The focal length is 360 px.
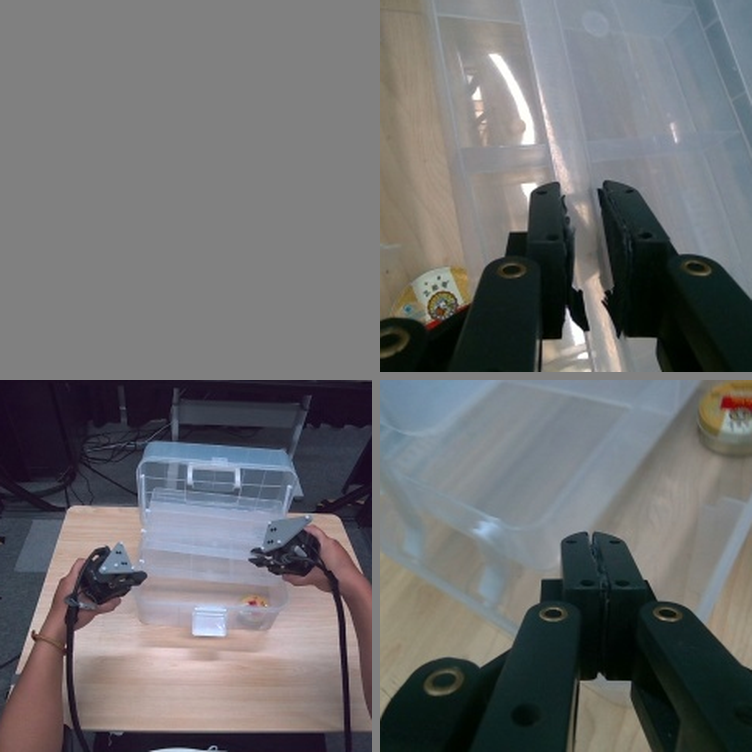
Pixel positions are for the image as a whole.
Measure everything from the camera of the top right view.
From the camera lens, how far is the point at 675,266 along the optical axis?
73 millimetres

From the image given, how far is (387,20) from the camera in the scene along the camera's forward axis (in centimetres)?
28.9

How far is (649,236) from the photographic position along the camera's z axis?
8.1 centimetres

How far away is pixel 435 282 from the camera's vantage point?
21.6 cm

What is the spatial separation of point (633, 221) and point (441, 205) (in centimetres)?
20.5

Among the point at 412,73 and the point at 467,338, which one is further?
the point at 412,73

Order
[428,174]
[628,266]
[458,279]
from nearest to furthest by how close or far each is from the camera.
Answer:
1. [628,266]
2. [458,279]
3. [428,174]

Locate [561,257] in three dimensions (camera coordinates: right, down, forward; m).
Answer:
(-0.001, 0.016, 0.079)

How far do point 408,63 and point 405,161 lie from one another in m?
0.087

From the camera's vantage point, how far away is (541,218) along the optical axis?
0.295 ft

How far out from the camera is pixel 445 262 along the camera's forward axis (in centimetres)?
24.8

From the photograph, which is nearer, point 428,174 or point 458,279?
point 458,279

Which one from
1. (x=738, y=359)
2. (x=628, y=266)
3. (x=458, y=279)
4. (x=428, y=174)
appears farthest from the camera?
(x=428, y=174)

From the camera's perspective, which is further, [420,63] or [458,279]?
[420,63]

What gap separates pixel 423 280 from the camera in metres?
0.214

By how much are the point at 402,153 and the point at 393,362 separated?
0.233 metres

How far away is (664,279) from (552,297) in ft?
0.079

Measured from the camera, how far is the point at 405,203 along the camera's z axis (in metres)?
0.249

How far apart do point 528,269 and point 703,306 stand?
33 mm

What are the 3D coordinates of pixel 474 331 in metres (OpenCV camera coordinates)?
(-0.015, 0.024, 0.057)

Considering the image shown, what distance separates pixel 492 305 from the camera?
63mm

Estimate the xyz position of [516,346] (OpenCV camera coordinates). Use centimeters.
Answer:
(-0.8, 2.5, 5.4)
